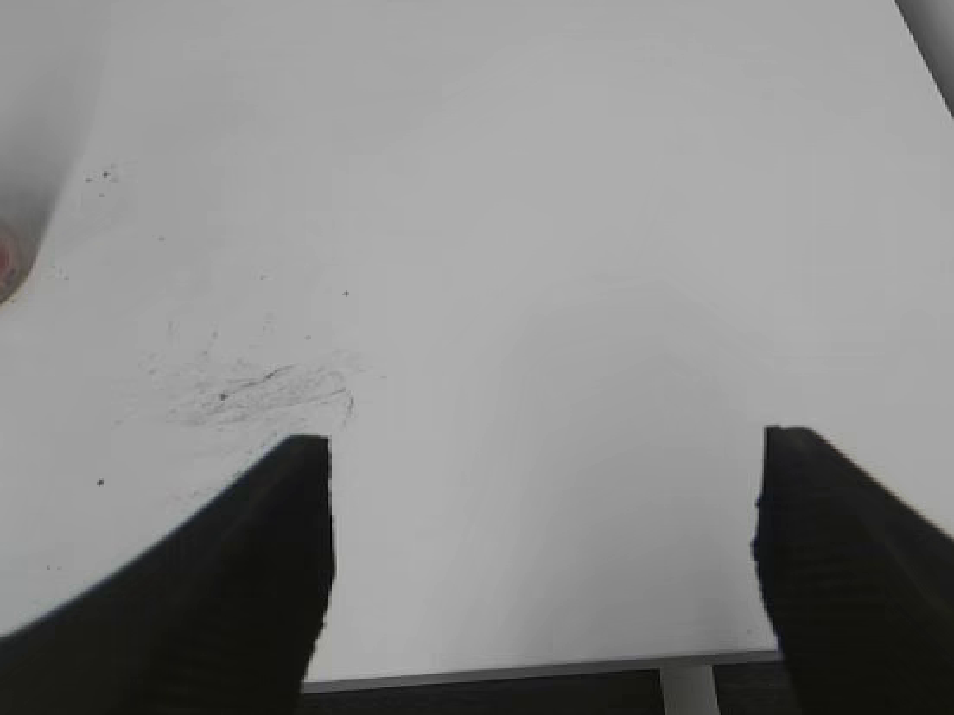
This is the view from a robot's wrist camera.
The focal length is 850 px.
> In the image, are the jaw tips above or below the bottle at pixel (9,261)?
below
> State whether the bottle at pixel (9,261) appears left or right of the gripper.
left
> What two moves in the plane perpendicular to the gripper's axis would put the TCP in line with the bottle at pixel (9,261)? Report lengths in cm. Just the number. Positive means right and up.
-27.1, -8.3
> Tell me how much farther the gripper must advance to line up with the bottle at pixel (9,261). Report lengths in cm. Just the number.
31.9
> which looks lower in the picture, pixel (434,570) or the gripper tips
pixel (434,570)
